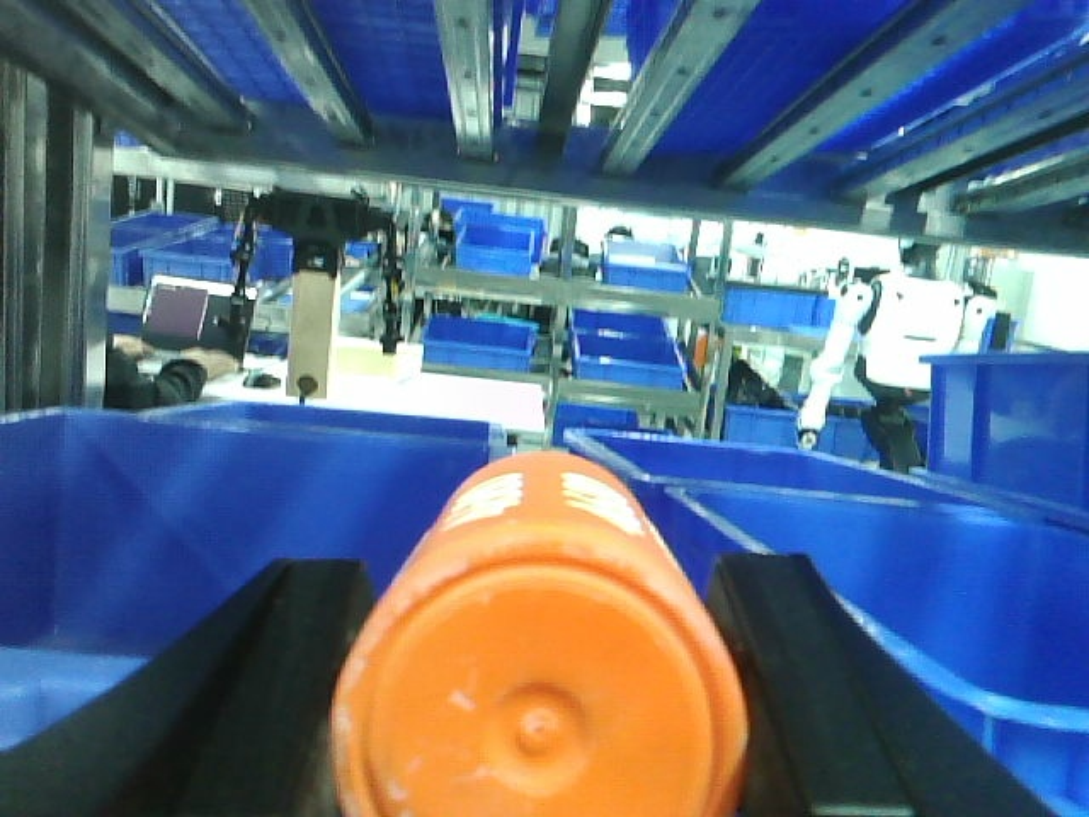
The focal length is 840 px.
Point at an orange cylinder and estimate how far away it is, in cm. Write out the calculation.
Location: (545, 717)
Endpoints: (359, 634), (718, 634)
Span in the image = 718 - 359 = 359 px
Actual span ≈ 3.8 cm
Distance from the camera = focal length × actual span / span in the image = 840 × 3.8 / 359 = 8.9 cm
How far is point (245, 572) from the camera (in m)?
0.637
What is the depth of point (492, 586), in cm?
8.8
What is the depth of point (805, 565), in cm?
11.5
